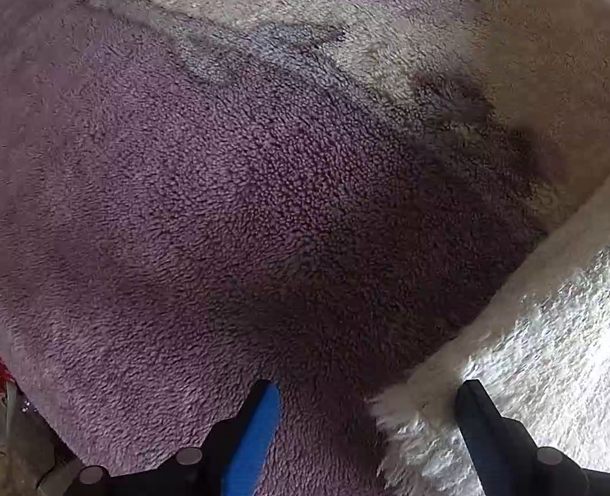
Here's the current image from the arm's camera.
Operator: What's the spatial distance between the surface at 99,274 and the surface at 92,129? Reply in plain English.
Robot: About 0.079 m apart.
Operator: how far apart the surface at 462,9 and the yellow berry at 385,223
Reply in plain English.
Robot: I can't spot any yellow berry.
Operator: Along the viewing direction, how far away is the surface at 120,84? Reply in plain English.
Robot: Somewhere near 0.165 m.
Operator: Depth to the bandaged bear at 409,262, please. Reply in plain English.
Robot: This image doesn't seem to have a bandaged bear in it.
